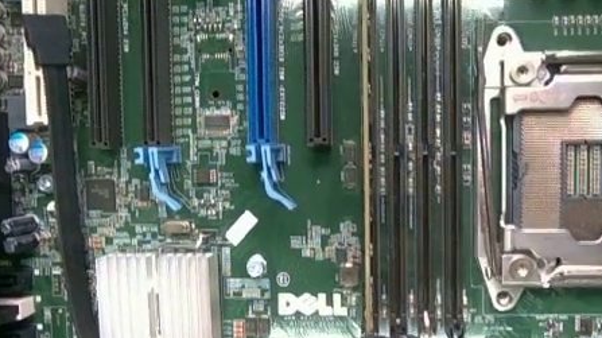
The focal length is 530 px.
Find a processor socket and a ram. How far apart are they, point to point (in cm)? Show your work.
Processor socket: pixel (589, 164), depth ≈ 18.9 cm
Ram: pixel (366, 117), depth ≈ 19.3 cm
Difference in the image plane ≈ 8.1 cm
Depth difference = 19.3 − 18.9 = 0.4 cm
Straight-line distance = √(difference in the image plane² + depth difference²) = √(8.1² + 0.4²) = 8.1 cm
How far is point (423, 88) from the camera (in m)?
0.193
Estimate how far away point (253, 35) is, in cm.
19.0
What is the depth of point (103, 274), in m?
0.196
